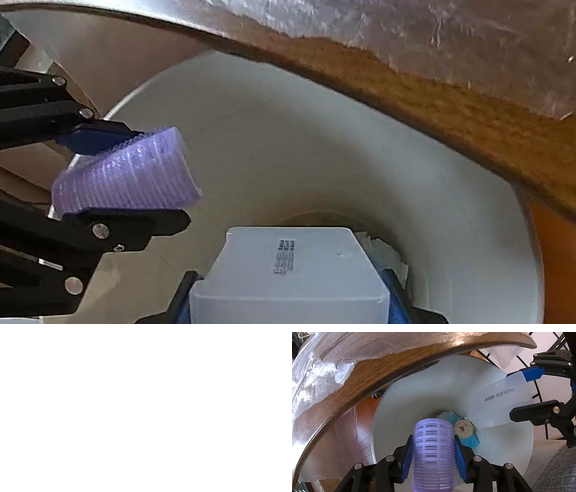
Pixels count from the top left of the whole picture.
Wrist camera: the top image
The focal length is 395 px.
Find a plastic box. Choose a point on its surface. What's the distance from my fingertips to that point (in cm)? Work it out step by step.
Where the fingertips would meet: pixel (298, 297), depth ≈ 12.9 cm
Plastic box: pixel (290, 306), depth ≈ 10.4 cm
Forward = object depth - fingertip depth = 10.4 - 12.9 = -2.5 cm
Right of the fingertips ≈ -0.2 cm
Down from the fingertips ≈ -0.4 cm
Distance = √(forward² + right² + down²) = √((-2.5)² + (-0.2)² + (-0.4)²) = 2.5 cm
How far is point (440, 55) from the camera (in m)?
0.112
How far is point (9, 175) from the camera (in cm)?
70.4
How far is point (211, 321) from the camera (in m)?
0.105
